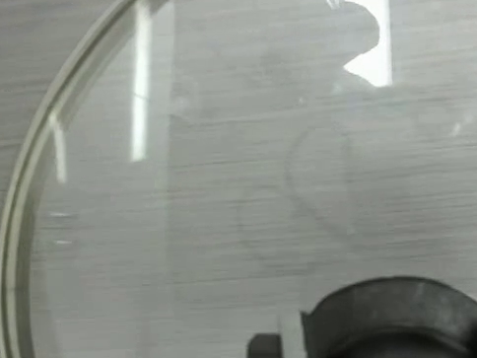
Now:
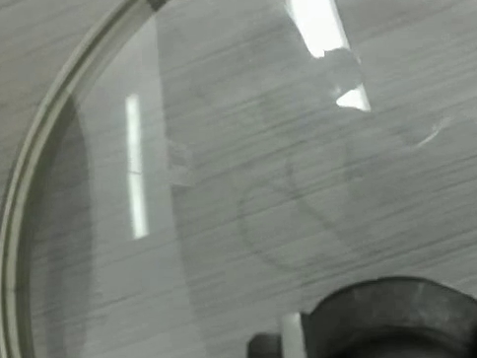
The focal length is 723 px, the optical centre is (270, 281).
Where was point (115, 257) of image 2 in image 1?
[106, 282]
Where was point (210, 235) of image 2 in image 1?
[180, 283]
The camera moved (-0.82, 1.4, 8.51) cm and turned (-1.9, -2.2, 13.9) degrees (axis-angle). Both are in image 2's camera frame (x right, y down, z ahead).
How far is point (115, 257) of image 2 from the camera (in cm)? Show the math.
In image 1: (106, 282)
Lens distortion: small
With the camera's turn undone = (106, 282) rotated by (1.9, 2.2, -13.9) degrees = (137, 294)
Disparity in y = 294 - 257 = 37 px
Pixels from centre = 294 - 281 = 13 px
Depth = (focal length * move down - pixels from centre * move ahead) / disparity = (723 * 1.4 - 13 * 8.51) / 37 = (1012.2 - 110.63) / 37 = 901.57 / 37 = 24.4 cm
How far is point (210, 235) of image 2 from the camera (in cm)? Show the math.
In image 1: (180, 283)
Lens distortion: small
With the camera's turn undone = (180, 283) rotated by (1.9, 2.2, -13.9) degrees = (208, 277)
Disparity in y = 277 - 235 = 42 px
Pixels from centre = 277 - 281 = -4 px
Depth = (focal length * move down - pixels from centre * move ahead) / disparity = (723 * 1.4 - (-4) * 8.51) / 42 = (1012.2 - (-34.04)) / 42 = 1046.24 / 42 = 24.9 cm
